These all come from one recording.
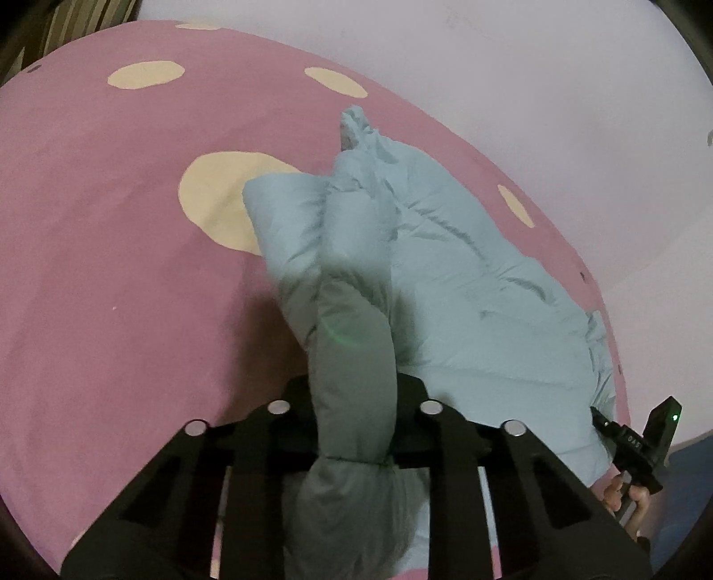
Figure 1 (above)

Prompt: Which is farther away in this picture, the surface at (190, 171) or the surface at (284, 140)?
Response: The surface at (284, 140) is further.

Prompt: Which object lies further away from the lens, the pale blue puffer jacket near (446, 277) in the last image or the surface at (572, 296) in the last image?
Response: The surface at (572, 296) in the last image is deeper.

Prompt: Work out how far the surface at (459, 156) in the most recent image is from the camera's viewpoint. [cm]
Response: The camera is 42.2 centimetres from the surface at (459, 156) in the most recent image.

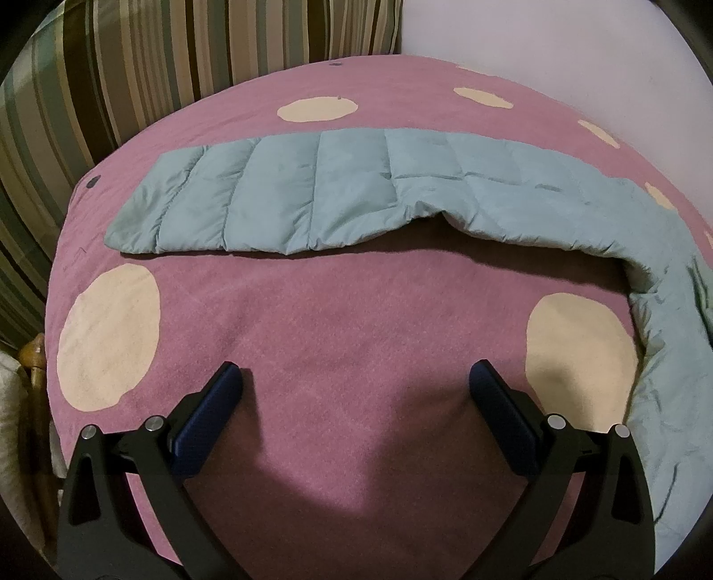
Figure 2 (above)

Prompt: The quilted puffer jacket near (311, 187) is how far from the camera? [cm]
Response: Its depth is about 16.3 centimetres.

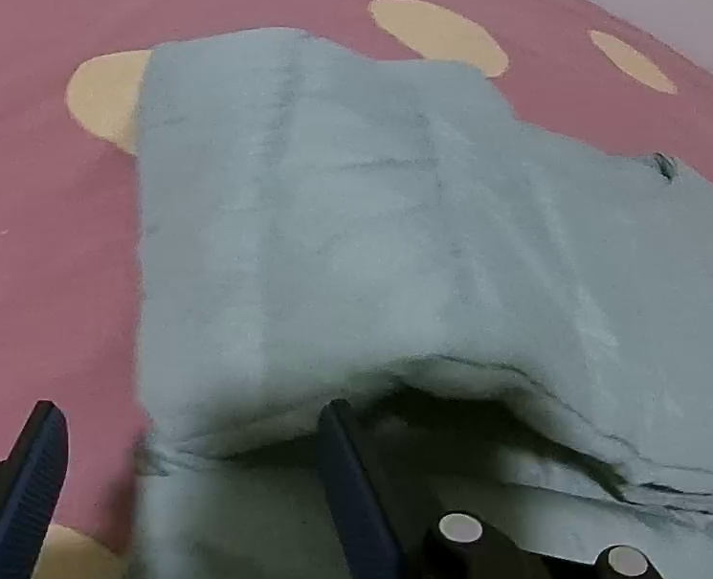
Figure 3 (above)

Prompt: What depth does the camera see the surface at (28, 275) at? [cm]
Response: The camera is 19.4 centimetres from the surface at (28, 275).

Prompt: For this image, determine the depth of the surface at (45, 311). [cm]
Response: Maybe 18.8 centimetres.

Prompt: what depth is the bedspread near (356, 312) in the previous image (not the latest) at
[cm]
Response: About 12.5 centimetres.

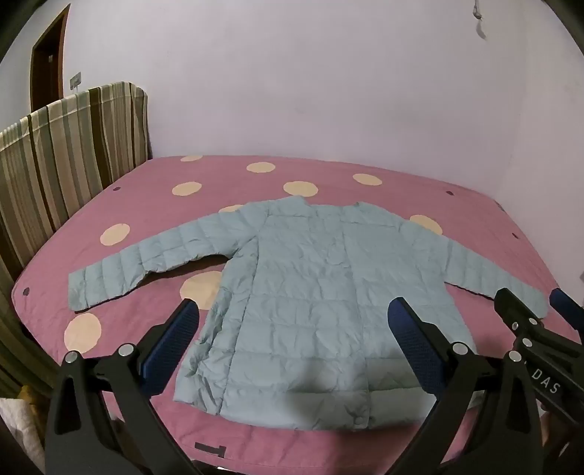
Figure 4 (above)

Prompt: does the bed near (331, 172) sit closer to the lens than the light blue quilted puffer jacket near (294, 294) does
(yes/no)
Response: no

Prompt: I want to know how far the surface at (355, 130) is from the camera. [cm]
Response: 86.8 centimetres.

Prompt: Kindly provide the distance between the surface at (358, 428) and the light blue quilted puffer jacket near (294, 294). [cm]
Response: About 24.3 centimetres apart.

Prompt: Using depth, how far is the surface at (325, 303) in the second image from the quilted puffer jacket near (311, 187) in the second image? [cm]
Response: Approximately 8.0 centimetres.

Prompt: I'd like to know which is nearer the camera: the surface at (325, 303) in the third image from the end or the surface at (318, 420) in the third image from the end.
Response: The surface at (318, 420) in the third image from the end, I think.

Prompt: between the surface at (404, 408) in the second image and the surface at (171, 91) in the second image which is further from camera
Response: The surface at (171, 91) in the second image is further.

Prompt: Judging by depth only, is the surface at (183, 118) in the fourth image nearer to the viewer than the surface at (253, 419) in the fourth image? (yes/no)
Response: no

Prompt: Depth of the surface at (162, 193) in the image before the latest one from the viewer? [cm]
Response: Approximately 19.5 centimetres.

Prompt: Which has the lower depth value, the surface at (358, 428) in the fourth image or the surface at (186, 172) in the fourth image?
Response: The nearer one is the surface at (358, 428) in the fourth image.

